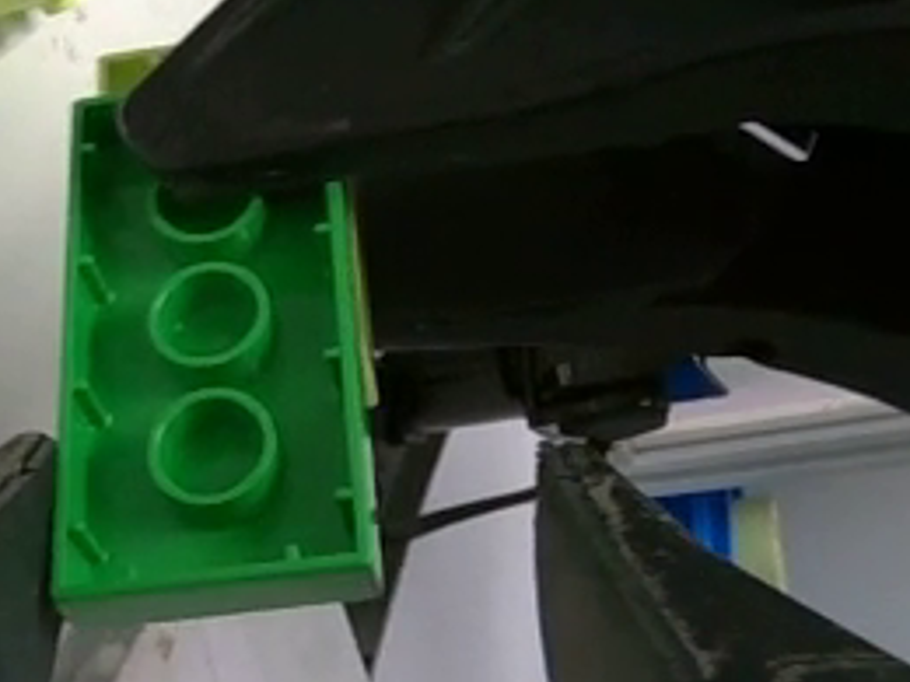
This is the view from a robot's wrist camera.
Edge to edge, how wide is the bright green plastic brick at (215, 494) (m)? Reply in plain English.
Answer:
That'd be about 0.031 m.
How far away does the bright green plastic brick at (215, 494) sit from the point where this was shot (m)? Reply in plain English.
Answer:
It's roughly 0.139 m from the lens.
